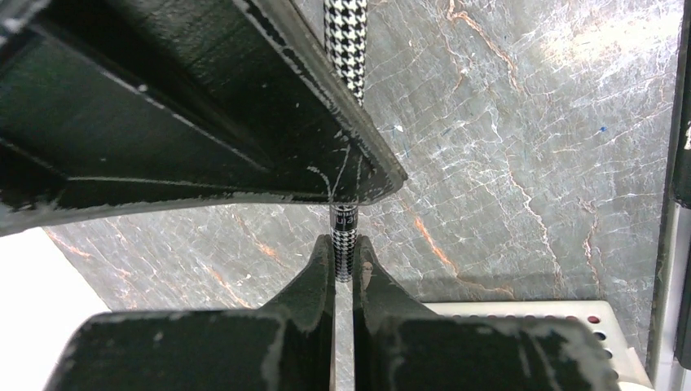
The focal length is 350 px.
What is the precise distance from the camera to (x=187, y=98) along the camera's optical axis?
6.1 cm

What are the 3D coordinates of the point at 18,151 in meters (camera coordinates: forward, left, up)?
(0.061, 0.058, 0.008)

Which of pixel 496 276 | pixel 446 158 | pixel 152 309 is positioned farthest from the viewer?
pixel 152 309

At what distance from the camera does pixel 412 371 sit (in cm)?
3.2

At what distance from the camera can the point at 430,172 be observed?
0.270 meters

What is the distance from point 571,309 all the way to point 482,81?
7.75 inches

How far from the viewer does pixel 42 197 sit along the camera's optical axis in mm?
64

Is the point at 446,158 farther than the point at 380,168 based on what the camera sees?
Yes

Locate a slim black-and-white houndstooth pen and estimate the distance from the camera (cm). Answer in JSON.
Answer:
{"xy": [345, 49], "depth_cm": 7.6}

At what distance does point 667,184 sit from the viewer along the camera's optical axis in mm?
224

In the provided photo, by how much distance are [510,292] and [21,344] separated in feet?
2.092

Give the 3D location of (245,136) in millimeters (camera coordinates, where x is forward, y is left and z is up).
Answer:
(72, 22, 12)

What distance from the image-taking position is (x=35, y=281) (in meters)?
0.506

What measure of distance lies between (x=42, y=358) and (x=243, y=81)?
26.34 inches

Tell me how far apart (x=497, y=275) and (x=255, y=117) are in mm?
285

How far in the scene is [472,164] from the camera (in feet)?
0.841

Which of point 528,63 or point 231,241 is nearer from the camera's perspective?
point 528,63

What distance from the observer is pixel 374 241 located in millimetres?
323
